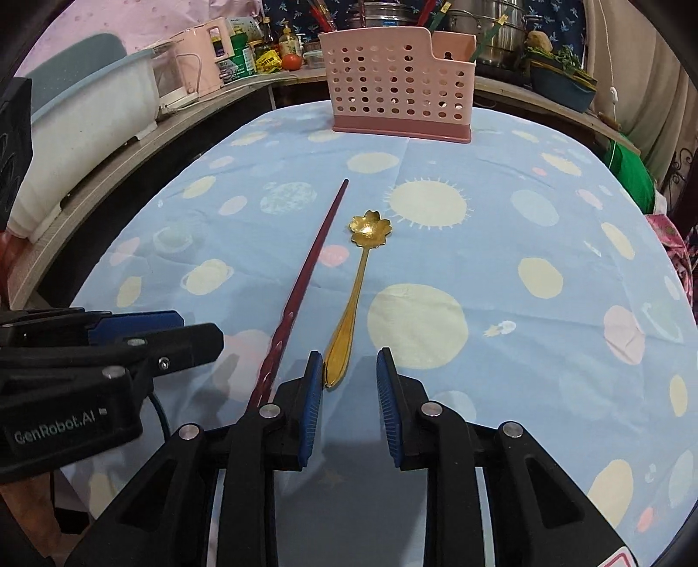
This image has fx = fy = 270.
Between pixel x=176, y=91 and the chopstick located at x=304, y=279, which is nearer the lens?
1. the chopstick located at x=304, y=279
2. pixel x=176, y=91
1
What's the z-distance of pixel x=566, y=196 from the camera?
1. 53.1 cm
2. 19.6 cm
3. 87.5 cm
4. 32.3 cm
2
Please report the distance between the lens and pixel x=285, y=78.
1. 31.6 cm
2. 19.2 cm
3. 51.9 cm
3
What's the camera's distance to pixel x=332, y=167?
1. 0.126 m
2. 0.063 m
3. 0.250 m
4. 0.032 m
3
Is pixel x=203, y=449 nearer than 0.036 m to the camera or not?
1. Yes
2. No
2
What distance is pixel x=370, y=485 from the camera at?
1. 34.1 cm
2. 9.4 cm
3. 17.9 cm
2
